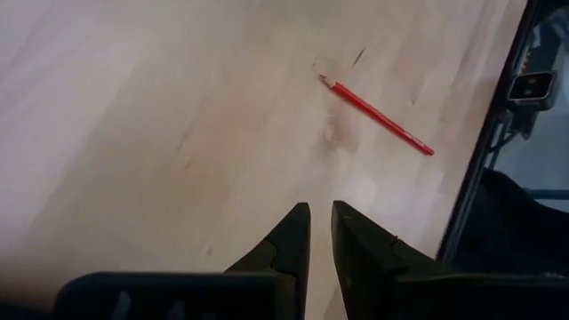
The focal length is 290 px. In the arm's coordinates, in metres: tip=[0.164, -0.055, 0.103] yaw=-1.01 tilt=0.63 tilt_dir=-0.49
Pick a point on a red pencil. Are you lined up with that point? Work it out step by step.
Red pencil: pixel (336, 87)
Going straight down, the gripper lands at: (213, 181)
Gap right in the picture ≈ 0.112 m
Gap up in the picture ≈ 0.079 m
Picture right, in the arm's axes = (cos(yaw), sin(yaw)) = (cos(-1.01), sin(-1.01)) = (0.532, -0.847)
Picture up, in the arm's axes = (-sin(yaw), cos(yaw)) = (0.847, 0.532)
Move = gap right · picture right + gap up · picture up = 0.112 · (0.532, -0.847) + 0.079 · (0.847, 0.532) = (0.126, -0.053) m
New position = tip + move = (0.164, -0.055) + (0.126, -0.053) = (0.290, -0.108) m
Distance to move = √(0.126² + (-0.053)²) = 0.137 m
Lined up (within 0.02 m)? 0.137 ≥ 0.02, so no
